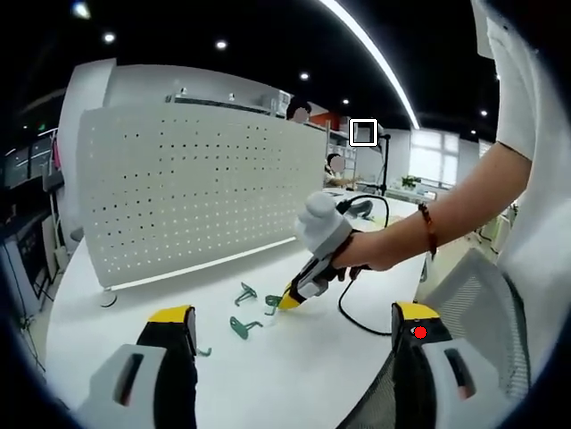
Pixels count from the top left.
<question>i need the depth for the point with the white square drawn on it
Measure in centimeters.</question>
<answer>About 477.7 cm.</answer>
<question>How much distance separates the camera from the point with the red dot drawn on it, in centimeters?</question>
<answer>About 6.1 cm.</answer>
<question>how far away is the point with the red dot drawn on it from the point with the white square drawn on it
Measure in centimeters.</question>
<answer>About 574.7 cm.</answer>
